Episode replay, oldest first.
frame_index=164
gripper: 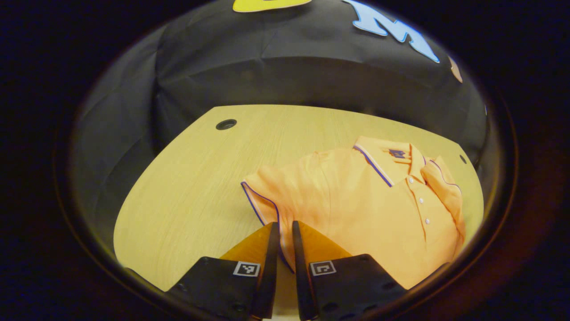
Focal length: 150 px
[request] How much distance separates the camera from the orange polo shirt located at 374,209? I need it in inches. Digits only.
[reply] 6.2
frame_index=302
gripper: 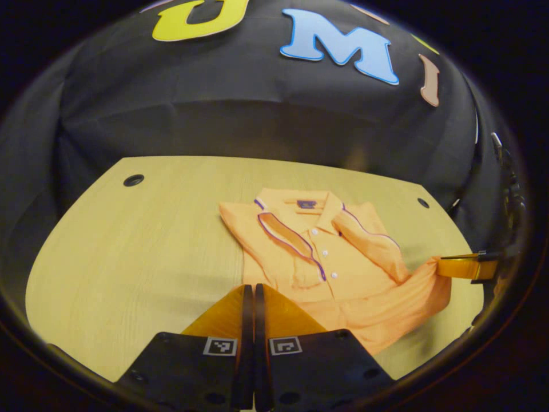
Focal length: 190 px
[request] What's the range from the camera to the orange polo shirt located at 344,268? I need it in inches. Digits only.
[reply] 10.0
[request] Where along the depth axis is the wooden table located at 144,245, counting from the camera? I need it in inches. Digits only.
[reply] 9.1
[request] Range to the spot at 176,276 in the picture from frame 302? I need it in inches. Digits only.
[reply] 8.1
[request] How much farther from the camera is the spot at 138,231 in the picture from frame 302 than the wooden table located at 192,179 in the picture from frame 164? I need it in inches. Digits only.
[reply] 1.5
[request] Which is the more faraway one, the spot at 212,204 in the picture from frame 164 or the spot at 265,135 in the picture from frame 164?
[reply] spot at 265,135 in the picture from frame 164
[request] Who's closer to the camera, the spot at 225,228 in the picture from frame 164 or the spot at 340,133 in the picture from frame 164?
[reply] spot at 225,228 in the picture from frame 164
